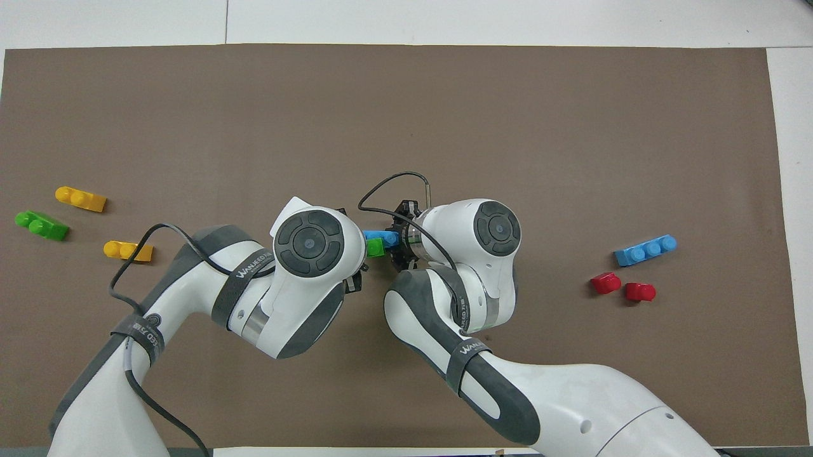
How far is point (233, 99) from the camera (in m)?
0.886
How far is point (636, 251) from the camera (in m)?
0.801
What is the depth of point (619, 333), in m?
0.838
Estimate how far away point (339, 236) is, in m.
0.438
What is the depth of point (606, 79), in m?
0.888
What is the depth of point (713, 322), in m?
0.840
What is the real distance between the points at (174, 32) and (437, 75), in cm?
55.9
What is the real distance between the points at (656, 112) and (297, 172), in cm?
73.7
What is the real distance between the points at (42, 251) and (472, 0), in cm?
100.4
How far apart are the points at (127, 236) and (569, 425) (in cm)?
84.9
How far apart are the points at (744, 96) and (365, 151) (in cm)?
77.8
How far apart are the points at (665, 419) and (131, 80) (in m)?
1.055
